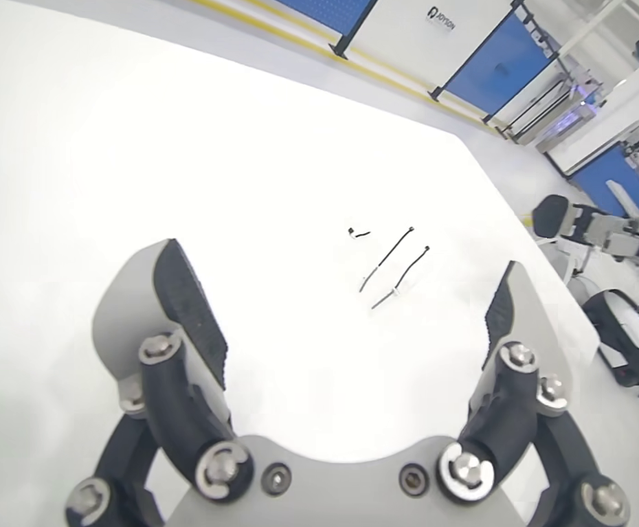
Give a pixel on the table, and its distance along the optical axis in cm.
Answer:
(105, 93), 28.3 cm

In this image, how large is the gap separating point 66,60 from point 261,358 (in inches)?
12.09

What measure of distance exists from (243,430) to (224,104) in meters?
0.326

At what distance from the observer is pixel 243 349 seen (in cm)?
23.3

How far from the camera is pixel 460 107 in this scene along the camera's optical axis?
342.0cm

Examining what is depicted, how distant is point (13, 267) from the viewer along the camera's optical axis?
0.606 ft

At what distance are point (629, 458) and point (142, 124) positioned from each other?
2.660m

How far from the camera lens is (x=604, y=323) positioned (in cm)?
201.1

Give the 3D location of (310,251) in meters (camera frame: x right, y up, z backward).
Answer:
(-0.008, 0.011, -0.317)

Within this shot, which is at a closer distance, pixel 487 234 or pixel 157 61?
pixel 157 61

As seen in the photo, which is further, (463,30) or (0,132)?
(463,30)

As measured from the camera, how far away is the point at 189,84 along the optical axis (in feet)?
1.154

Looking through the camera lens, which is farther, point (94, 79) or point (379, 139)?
point (379, 139)

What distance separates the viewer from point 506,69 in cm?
309.2

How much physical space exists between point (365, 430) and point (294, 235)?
0.579ft

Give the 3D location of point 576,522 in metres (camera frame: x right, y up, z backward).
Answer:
(0.048, -0.049, -0.056)

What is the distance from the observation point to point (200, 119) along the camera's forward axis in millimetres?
330

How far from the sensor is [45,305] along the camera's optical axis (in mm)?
185
